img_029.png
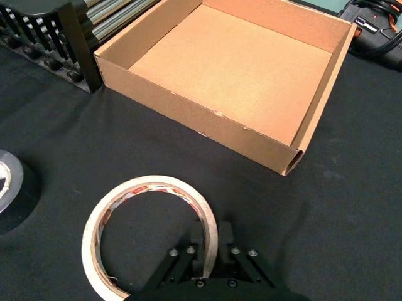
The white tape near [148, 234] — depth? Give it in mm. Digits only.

180

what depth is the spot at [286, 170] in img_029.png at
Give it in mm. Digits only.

205

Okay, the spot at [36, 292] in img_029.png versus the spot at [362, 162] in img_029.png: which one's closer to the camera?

spot at [36, 292] in img_029.png

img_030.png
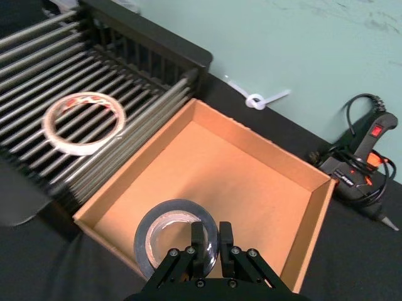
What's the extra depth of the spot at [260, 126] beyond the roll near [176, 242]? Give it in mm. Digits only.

112

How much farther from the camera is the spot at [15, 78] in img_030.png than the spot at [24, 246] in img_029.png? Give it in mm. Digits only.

150

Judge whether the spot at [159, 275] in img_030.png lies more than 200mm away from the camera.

no

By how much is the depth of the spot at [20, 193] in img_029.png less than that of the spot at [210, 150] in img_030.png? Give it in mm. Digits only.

161

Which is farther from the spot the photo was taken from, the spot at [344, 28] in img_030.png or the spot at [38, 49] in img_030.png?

spot at [38, 49] in img_030.png

